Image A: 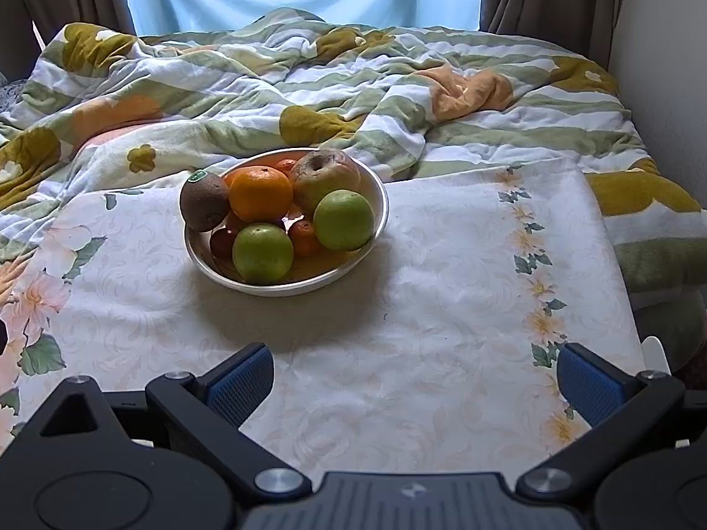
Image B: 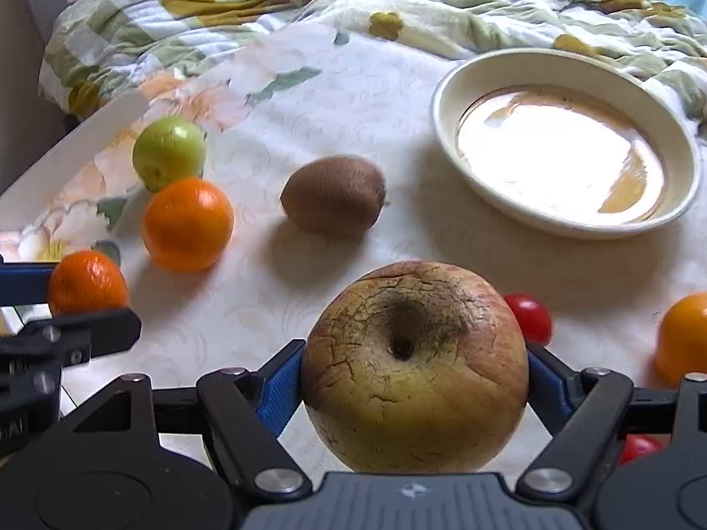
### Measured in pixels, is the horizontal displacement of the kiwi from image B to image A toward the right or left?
Left

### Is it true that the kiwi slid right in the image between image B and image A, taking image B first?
No

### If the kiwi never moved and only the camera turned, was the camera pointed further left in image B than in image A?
Yes

